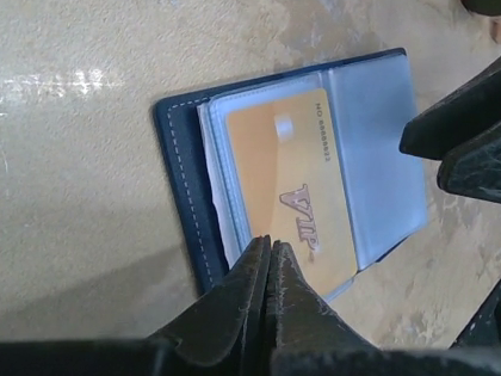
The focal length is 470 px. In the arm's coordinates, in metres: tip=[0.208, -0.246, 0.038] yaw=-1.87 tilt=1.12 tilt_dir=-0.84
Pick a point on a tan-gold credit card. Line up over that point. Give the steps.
Tan-gold credit card: at (282, 140)
Going straight down, the gripper lands at: (228, 246)
Error right in the image ≈ 0.022 m
Error up in the image ≈ 0.038 m
Image right, in the arm's axes = (cos(yaw), sin(yaw)) = (cos(-1.87), sin(-1.87)) = (-0.295, -0.956)
Image up, in the arm's axes = (-sin(yaw), cos(yaw)) = (0.956, -0.295)
Move = error right * image right + error up * image up = 0.022 * (-0.295, -0.956) + 0.038 * (0.956, -0.295) = (0.030, -0.032) m
Goal = tip + move = (0.208, -0.246) + (0.030, -0.032) = (0.238, -0.278) m
Length of the move = sqrt(0.030^2 + (-0.032)^2) = 0.044 m
Already lined up (within 0.02 m)? 0.044 >= 0.02, so no
